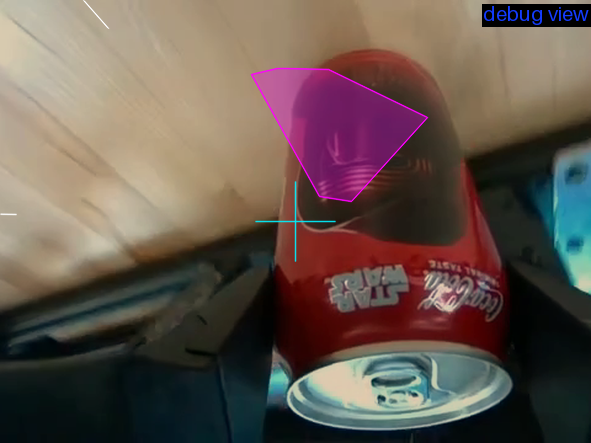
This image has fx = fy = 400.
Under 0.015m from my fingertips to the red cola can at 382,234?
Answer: no
